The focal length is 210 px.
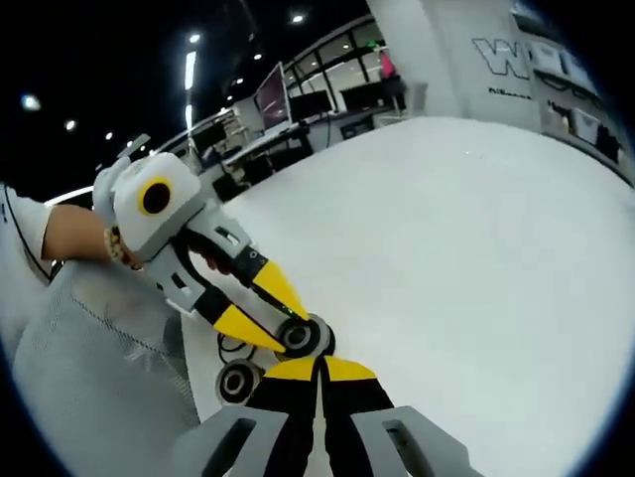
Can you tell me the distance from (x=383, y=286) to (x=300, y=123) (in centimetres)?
66.6

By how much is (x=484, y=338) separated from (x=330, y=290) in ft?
0.44

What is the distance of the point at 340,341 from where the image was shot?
14.5cm

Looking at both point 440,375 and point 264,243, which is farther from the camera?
point 264,243

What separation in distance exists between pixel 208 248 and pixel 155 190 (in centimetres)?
6.8

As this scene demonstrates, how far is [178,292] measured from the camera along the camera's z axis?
129 millimetres

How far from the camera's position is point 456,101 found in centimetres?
121.8

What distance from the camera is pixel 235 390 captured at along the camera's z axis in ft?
0.38

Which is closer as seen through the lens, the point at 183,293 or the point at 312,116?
the point at 183,293

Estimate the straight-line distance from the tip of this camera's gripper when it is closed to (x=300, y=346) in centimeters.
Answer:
1.8

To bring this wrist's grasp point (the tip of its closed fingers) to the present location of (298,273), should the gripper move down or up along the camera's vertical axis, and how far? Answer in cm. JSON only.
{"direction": "up", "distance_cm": 3.9}

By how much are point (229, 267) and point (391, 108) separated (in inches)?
99.42

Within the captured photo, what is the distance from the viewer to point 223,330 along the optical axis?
12.5 cm

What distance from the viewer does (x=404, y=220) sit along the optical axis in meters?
0.23

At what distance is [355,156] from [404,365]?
485mm

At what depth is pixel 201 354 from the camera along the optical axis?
170 mm

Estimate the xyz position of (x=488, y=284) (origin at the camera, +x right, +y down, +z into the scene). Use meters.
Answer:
(0.138, 0.027, 0.130)

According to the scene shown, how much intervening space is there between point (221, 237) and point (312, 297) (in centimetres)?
9.5

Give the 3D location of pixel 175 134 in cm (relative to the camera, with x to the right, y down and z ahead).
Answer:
(-377.1, -304.2, 386.4)

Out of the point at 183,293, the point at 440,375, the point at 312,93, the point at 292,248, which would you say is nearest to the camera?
the point at 440,375

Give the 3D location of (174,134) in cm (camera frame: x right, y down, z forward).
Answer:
(-378.3, -303.1, 383.5)

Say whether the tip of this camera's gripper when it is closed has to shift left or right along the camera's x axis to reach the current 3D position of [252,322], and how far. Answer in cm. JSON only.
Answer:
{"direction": "left", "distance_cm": 4.9}

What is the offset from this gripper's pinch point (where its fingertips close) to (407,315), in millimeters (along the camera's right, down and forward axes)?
(61, -14, 17)

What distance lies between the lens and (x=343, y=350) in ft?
0.46

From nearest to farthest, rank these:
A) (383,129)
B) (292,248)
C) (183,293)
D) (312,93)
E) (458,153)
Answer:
(183,293), (292,248), (458,153), (383,129), (312,93)

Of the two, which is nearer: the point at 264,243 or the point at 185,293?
the point at 185,293

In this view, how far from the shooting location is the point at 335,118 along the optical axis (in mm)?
1837
